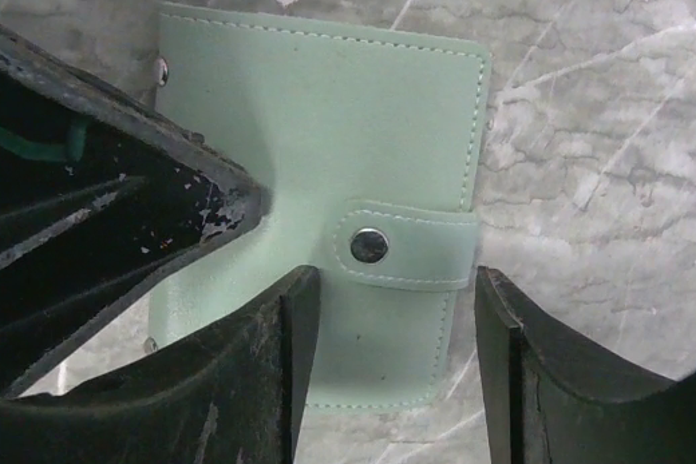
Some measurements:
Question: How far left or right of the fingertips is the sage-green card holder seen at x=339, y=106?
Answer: 1.5 cm to the left

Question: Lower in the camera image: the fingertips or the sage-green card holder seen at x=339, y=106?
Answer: the fingertips

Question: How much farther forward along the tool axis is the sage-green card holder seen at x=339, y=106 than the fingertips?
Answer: 3.3 cm

